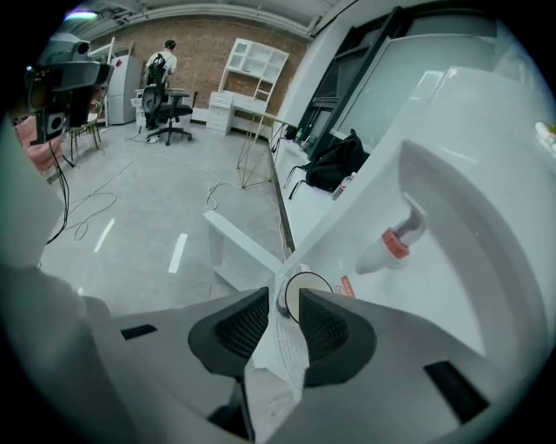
the spot at column 172, row 212 observed depth - 74.9 centimeters.
the spot at column 389, row 207 z-depth - 12.8 centimeters.
the spot at column 372, row 275 depth value - 14.2 centimeters.
the spot at column 291, row 230–the spot at column 376, row 207 distance - 85.6 centimeters.
the spot at column 192, row 270 observed depth - 58.5 centimeters.
the spot at column 291, row 230/the spot at column 371, row 218 farther from lens - The spot at column 291, row 230.
range to the spot at column 376, row 207 - 14.0 centimeters.
the spot at column 172, row 212 ↔ the spot at column 372, row 275 distance - 107.1 centimeters.
